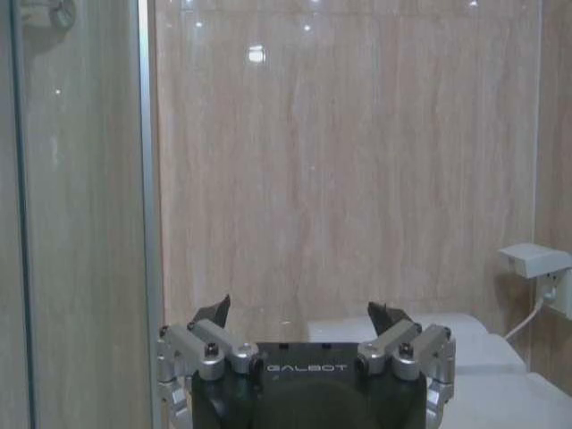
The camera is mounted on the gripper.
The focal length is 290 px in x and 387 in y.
please estimate depth for the spot at (555, 324) The spot at (555, 324) sits about 79.4 cm away.
please estimate depth for the spot at (155, 51) The spot at (155, 51) sits about 76.5 cm away.
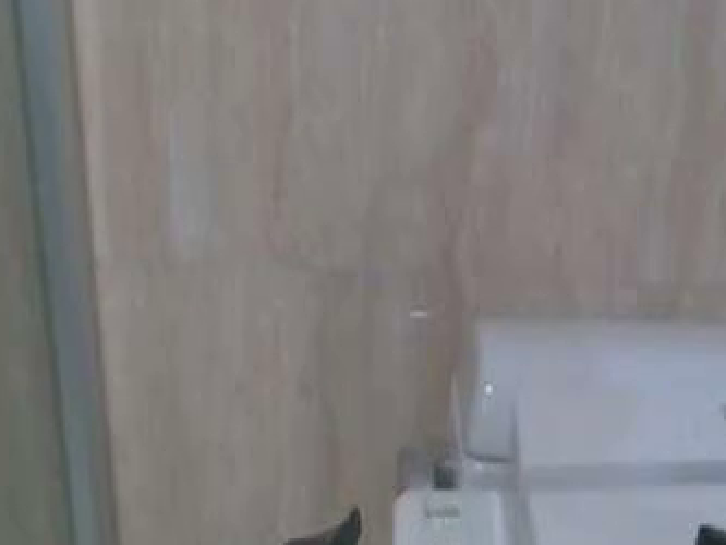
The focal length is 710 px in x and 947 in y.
please estimate depth for the spot at (397, 88) The spot at (397, 88) sits about 72.5 cm away.
please estimate depth for the spot at (114, 271) The spot at (114, 271) sits about 78.2 cm away.
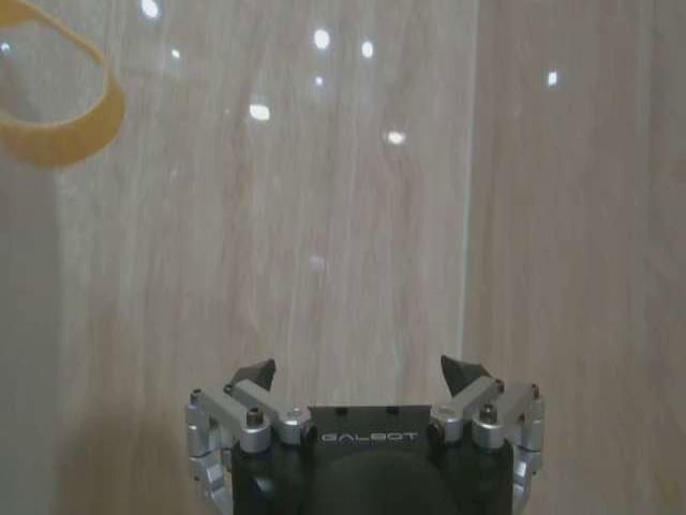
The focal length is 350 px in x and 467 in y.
please estimate depth for the spot at (370, 61) The spot at (370, 61) sits about 48.5 cm away.
please estimate depth for the spot at (105, 240) The spot at (105, 240) sits about 42.2 cm away.
